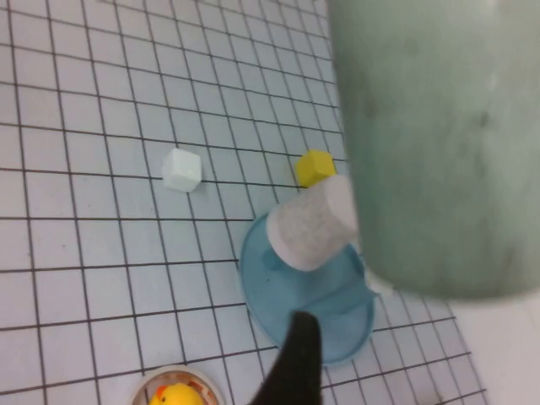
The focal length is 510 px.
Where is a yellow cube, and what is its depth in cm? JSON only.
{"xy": [314, 166], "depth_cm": 62.1}
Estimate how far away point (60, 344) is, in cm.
41.2
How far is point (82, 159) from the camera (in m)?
0.502
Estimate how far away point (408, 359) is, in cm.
61.0
